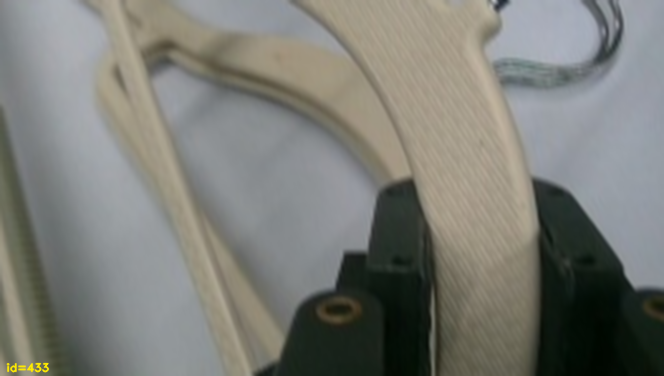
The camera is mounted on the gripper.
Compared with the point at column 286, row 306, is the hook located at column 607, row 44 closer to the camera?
nope
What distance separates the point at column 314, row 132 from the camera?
around 17.1 cm
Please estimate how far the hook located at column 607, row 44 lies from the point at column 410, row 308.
around 14.6 cm
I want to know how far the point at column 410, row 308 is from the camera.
around 6.8 cm
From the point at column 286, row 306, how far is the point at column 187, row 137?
around 6.2 cm
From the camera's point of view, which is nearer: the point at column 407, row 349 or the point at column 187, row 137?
the point at column 407, row 349
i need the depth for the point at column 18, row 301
around 15.6 cm
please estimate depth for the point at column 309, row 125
around 17.2 cm
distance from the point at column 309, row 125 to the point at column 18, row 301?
around 9.1 cm
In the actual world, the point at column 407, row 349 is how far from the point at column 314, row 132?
around 11.0 cm
